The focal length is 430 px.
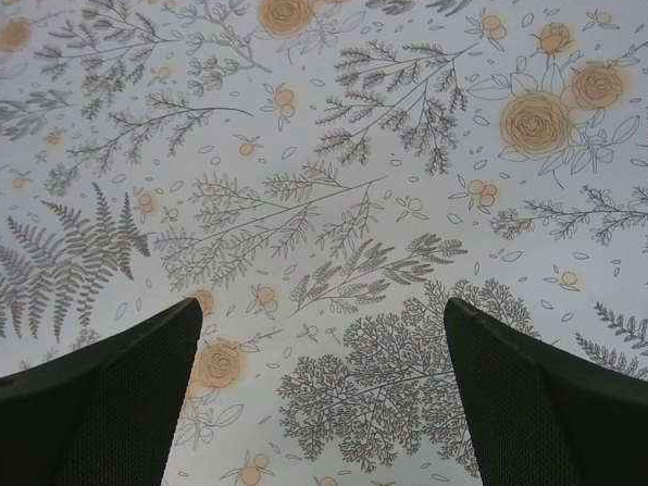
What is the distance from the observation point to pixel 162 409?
0.372 feet

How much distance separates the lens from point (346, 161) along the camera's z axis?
0.883ft

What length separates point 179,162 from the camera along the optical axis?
29.1 centimetres

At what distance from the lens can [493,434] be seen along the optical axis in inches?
4.14

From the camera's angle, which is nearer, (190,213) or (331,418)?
(331,418)

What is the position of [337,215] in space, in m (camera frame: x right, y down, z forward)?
(0.008, -0.017, 0.264)

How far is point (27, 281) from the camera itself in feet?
0.973

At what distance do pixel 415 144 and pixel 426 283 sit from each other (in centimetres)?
8.6

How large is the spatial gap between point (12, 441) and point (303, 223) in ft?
0.700

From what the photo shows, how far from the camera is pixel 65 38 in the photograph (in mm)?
329

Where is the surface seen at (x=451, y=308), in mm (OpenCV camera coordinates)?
(43, 22, 144)

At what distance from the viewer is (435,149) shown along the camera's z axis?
0.854ft

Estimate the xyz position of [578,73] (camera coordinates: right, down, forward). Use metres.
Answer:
(0.151, -0.100, 0.252)

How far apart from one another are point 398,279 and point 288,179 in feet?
0.307

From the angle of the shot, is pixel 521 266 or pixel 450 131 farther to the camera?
pixel 450 131

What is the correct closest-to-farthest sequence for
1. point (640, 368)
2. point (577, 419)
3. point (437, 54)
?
point (577, 419)
point (640, 368)
point (437, 54)

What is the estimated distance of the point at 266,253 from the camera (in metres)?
0.268

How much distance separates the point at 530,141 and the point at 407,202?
8.0 cm

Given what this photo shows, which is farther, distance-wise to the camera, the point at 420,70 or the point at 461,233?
the point at 420,70

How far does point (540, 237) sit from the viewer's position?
24.0cm

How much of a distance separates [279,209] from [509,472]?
203mm

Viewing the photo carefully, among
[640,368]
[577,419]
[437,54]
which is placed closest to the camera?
[577,419]

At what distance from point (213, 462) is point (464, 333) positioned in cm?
19.5
